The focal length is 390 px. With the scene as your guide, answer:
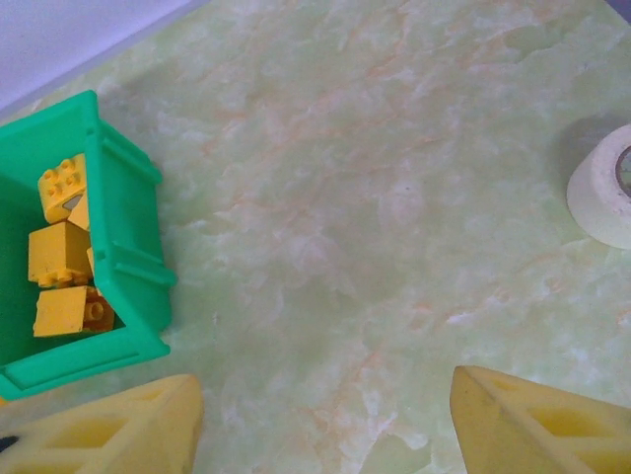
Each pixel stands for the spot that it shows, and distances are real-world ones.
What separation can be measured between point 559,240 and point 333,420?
0.182 metres

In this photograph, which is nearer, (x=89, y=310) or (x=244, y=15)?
(x=89, y=310)

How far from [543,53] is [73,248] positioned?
0.379 metres

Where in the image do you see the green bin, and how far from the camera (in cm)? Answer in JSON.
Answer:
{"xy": [128, 257], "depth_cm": 23.6}

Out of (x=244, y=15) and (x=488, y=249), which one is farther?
(x=244, y=15)

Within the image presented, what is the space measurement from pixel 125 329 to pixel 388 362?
0.167 m

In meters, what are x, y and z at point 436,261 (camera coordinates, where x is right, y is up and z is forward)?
(0.078, -0.016, 0.254)

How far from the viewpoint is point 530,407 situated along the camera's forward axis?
2.73 inches

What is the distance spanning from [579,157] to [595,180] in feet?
0.159

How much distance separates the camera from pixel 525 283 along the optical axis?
0.238 m

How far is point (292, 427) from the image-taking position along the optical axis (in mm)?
243

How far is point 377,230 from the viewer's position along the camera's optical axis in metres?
0.269

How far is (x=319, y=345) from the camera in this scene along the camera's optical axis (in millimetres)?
255

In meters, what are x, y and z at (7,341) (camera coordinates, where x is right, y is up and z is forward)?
(-0.212, -0.071, 0.259)

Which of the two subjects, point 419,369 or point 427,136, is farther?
point 427,136

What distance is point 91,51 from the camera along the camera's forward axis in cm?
40.4

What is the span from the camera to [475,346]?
23.4 centimetres

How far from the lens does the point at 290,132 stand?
0.308 metres
